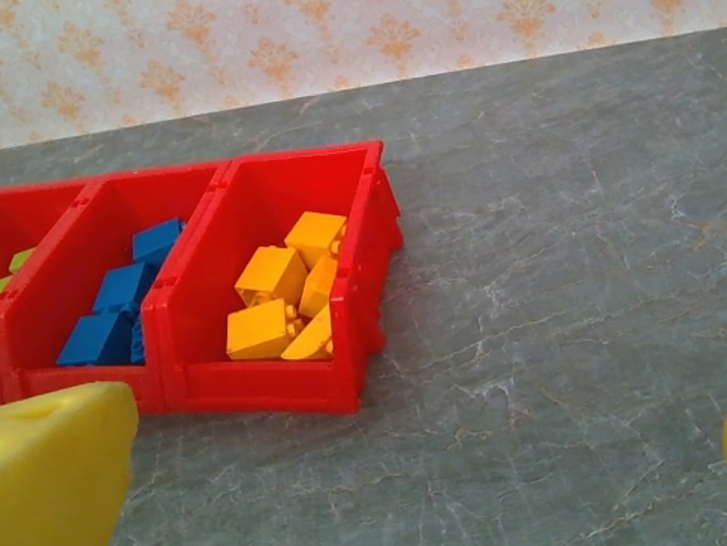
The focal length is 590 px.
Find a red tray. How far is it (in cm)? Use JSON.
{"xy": [264, 193], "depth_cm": 44.5}
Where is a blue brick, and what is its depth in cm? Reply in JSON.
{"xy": [153, 243], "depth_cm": 46.0}
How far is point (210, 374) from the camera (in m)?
0.339
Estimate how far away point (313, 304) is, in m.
0.398
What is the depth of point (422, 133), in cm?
55.0
